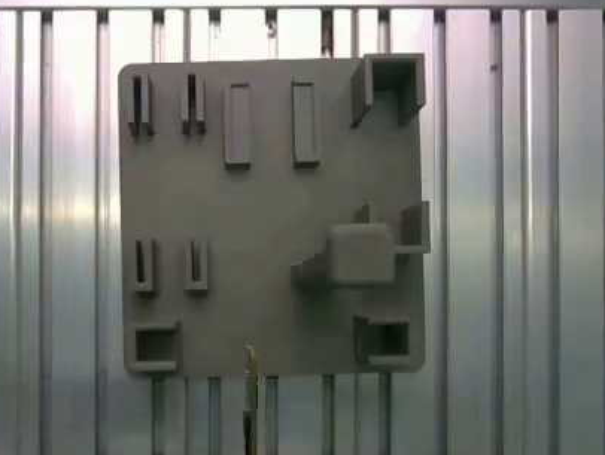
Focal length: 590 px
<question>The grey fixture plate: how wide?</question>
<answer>around 201 mm</answer>
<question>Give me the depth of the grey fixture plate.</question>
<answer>around 407 mm</answer>
